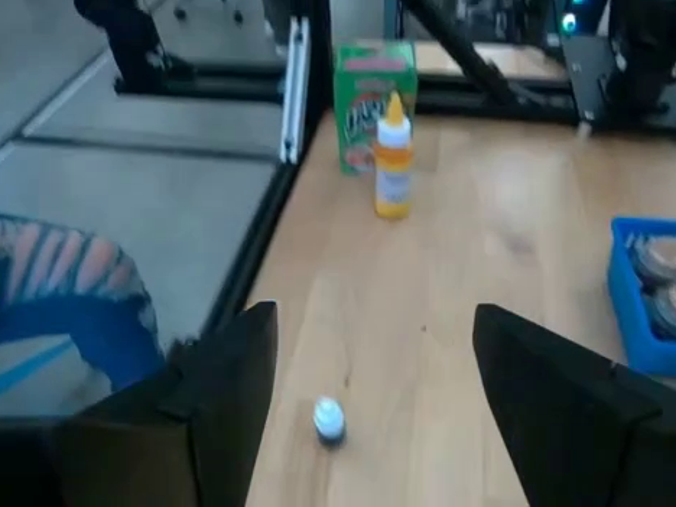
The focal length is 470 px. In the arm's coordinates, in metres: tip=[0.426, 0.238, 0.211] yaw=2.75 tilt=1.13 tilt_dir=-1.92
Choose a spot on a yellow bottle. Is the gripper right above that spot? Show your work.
Yellow bottle: at (395, 137)
Going straight down, the gripper lands: below the image
Offset right in the image: about 0.026 m
Offset up in the image: about 0.269 m
Image right, in the arm's axes = (cos(yaw), sin(yaw)) = (cos(2.75), sin(2.75)) = (-0.924, 0.382)
Image up, in the arm's axes = (-sin(yaw), cos(yaw)) = (-0.382, -0.924)
Move = offset right * image right + offset up * image up = 0.026 * (-0.924, 0.382) + 0.269 * (-0.382, -0.924) = (-0.127, -0.239) m
Goal = tip + move = (0.426, 0.238) + (-0.127, -0.239) = (0.299, -0.001) m
Distance to move = sqrt((-0.127)^2 + (-0.239)^2) = 0.271 m
Lined up (within 0.02 m)? 0.271 >= 0.02, so no
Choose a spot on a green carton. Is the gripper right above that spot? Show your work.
Green carton: at (373, 65)
Going straight down, the gripper lands: below the image
Offset right in the image: about 0.013 m
Offset up in the image: about 0.331 m
Image right, in the arm's axes = (cos(yaw), sin(yaw)) = (cos(2.75), sin(2.75)) = (-0.924, 0.382)
Image up, in the arm's axes = (-sin(yaw), cos(yaw)) = (-0.382, -0.924)
Move = offset right * image right + offset up * image up = 0.013 * (-0.924, 0.382) + 0.331 * (-0.382, -0.924) = (-0.138, -0.301) m
Goal = tip + move = (0.426, 0.238) + (-0.138, -0.301) = (0.288, -0.063) m
Distance to move = sqrt((-0.138)^2 + (-0.301)^2) = 0.331 m
Lined up (within 0.02 m)? 0.331 >= 0.02, so no
